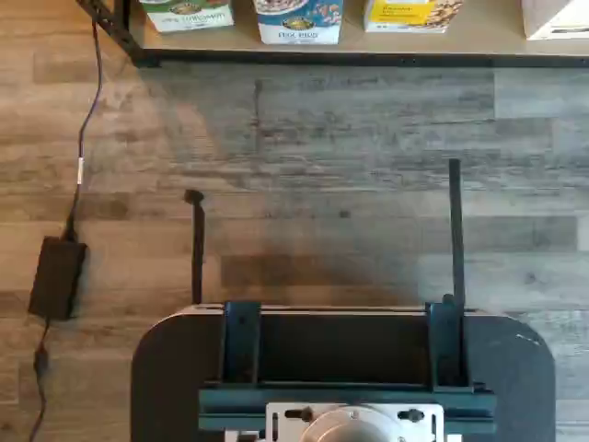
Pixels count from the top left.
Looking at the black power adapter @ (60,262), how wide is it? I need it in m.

I'd estimate 0.073 m.

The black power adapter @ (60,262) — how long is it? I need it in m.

close to 0.143 m

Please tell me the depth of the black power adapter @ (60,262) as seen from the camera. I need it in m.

0.986 m from the camera.

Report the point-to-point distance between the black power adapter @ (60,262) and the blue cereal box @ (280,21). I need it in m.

0.562 m or so.

